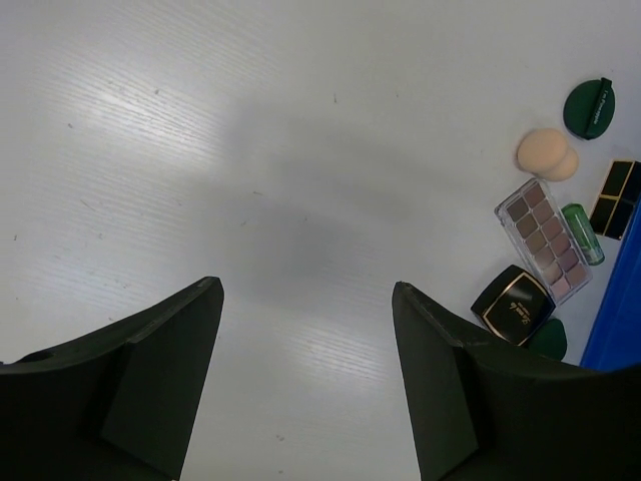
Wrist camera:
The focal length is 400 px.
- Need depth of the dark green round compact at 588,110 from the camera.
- 35.4 centimeters.
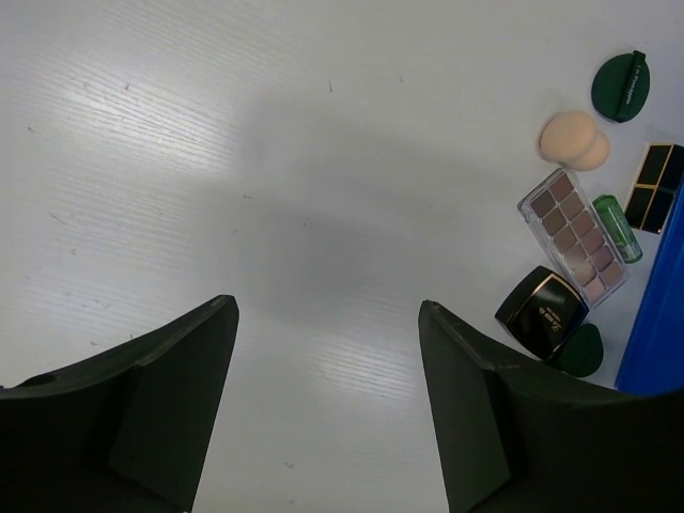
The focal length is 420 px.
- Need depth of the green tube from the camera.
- 35.4 centimeters.
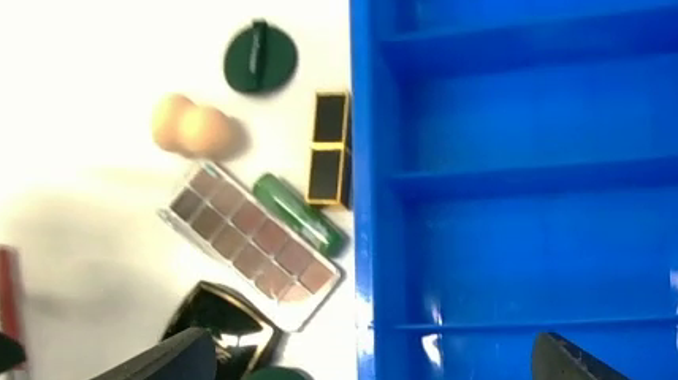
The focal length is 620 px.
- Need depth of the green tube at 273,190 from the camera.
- 40.2 centimeters.
